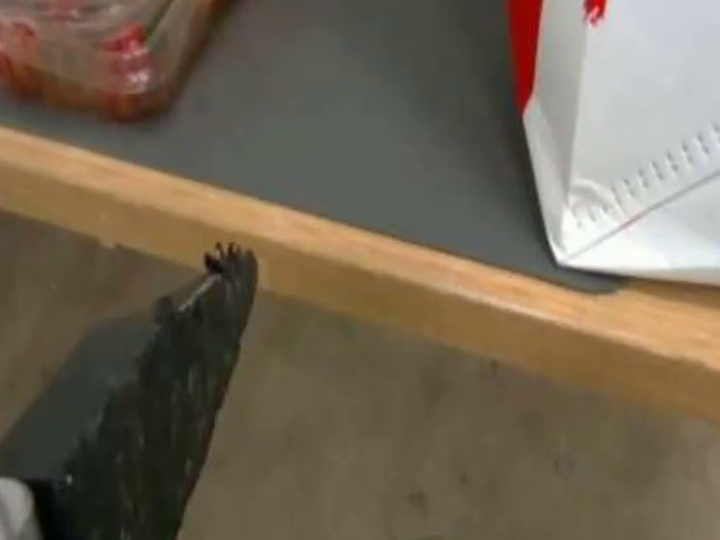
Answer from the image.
(1) Is the spot at pixel [283, 406] at a shallower depth than the spot at pixel [456, 281]?
Solution: Nope
(2) Estimate, in the real 3D scene, the distance from the spot at pixel [474, 73] to the spot at pixel [505, 190].
Solution: 6.3 centimetres
(3) Distance of the spot at pixel [388, 310] from the lens?
Solution: 24.1 centimetres
(4) Tell me how far into the scene the spot at pixel [617, 466] sits, measured from the camera.
Solution: 98.1 centimetres
(5) I'm checking: the spot at pixel [61, 243] further than 200 centimetres from the camera?
Solution: Nope
